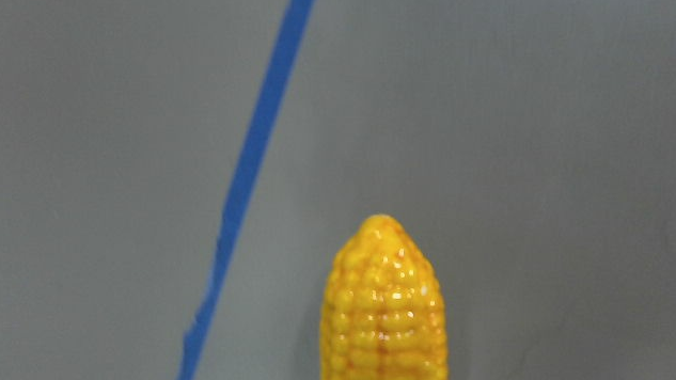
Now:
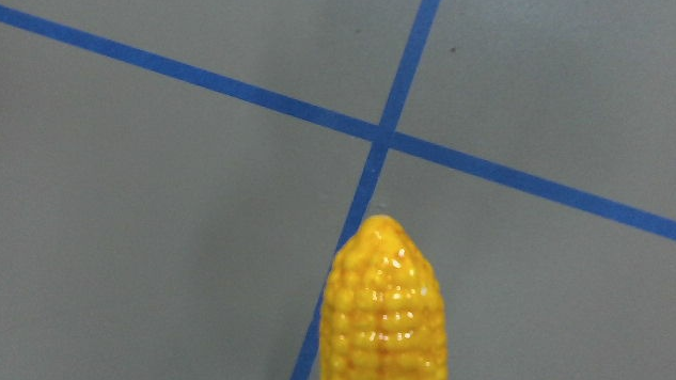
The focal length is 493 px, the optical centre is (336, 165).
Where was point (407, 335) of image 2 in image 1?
moved
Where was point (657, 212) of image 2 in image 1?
out of view
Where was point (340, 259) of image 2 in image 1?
moved
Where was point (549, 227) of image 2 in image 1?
out of view
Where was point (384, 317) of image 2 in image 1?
moved
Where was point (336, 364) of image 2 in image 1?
moved
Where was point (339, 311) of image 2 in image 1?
moved
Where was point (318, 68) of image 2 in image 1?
out of view
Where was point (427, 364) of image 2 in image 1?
moved
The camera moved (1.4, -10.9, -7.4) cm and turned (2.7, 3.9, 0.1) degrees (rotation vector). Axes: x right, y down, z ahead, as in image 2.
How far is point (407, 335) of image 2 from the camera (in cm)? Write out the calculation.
Match in image 1: it moved, so can't triangulate
Estimated depth ≈ 13.0 cm
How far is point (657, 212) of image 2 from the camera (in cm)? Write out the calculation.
Match in image 1: out of view, so can't triangulate
Estimated depth ≈ 27.5 cm
